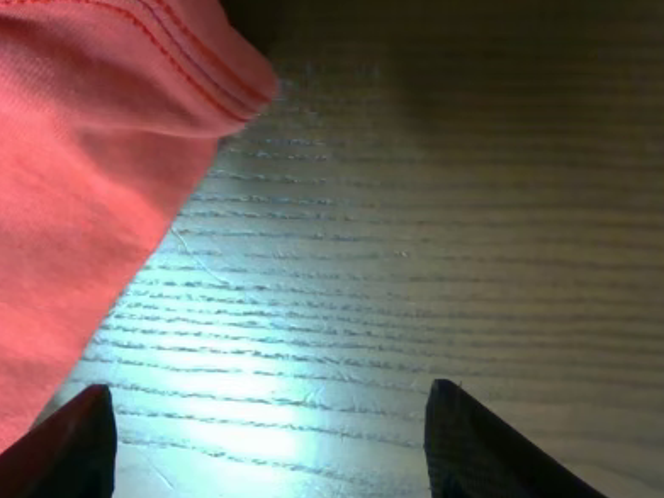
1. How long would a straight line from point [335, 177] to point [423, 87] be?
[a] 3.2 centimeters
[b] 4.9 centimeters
a
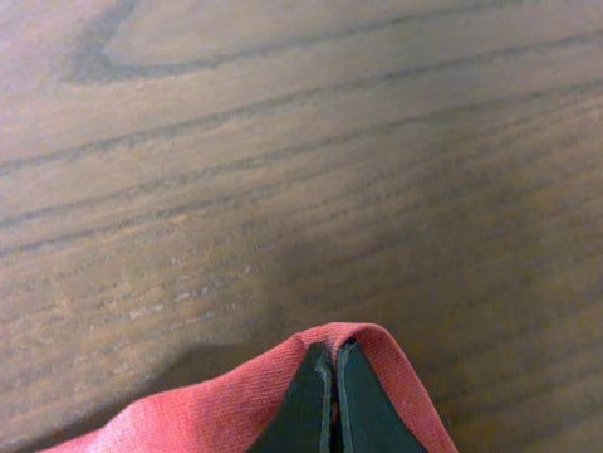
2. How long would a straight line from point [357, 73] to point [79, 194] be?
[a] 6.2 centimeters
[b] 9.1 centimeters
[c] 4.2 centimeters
b
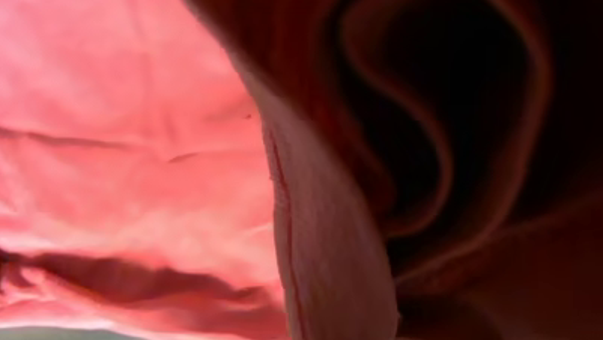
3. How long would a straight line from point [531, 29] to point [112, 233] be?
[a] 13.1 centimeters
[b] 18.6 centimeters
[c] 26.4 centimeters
b
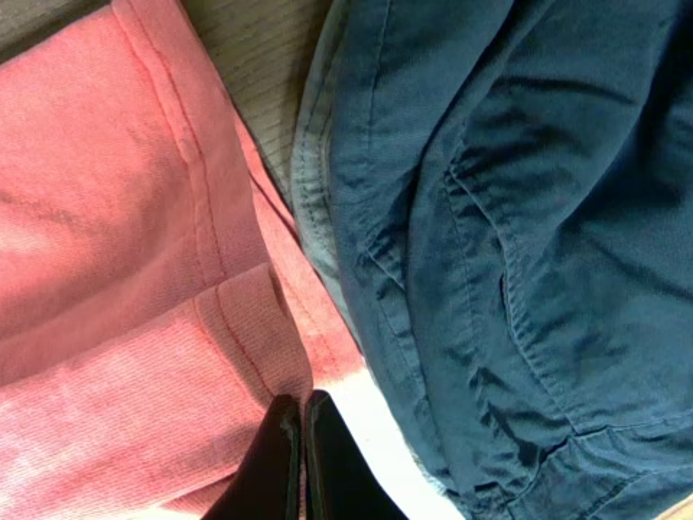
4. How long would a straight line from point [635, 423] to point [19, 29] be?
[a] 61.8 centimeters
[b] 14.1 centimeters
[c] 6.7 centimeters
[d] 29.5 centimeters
d
